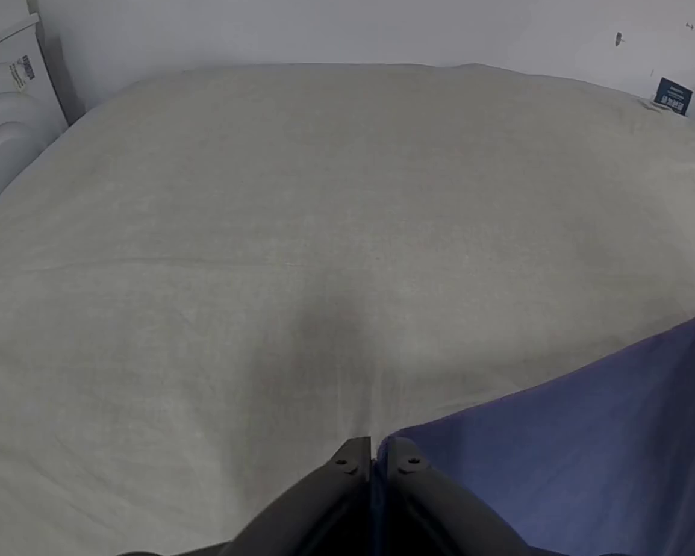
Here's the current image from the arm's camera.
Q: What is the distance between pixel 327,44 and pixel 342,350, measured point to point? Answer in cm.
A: 81.2 cm
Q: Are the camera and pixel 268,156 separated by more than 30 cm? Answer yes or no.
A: yes
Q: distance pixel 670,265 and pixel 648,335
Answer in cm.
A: 12.8 cm
